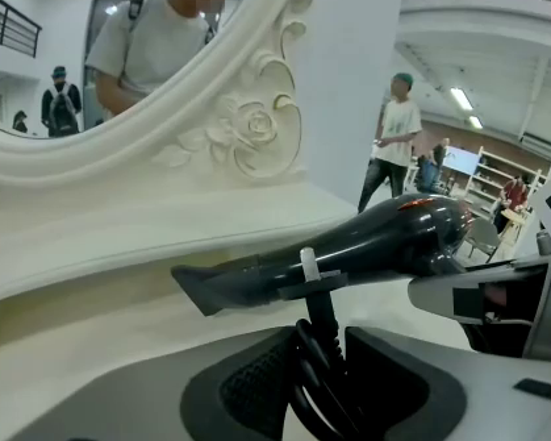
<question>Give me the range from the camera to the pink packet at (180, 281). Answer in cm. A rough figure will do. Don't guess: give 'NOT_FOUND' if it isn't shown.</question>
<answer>NOT_FOUND</answer>
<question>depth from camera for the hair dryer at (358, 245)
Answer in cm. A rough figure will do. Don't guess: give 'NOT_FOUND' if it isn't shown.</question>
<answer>15cm</answer>
